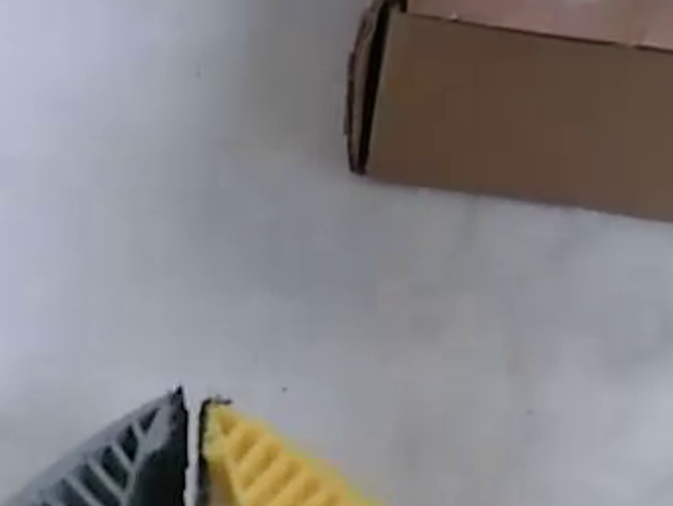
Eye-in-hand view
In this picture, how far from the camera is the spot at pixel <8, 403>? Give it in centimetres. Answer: Depth: 16.6 cm.
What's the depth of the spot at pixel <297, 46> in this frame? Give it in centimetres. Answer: It's about 21.5 cm away.
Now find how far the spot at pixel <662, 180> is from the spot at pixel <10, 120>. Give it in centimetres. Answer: Estimated: 13.8 cm.
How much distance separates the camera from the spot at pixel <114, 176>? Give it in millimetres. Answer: About 194 mm from the camera.
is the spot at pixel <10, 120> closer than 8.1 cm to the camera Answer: no
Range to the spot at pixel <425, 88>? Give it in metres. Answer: That's 0.163 m.
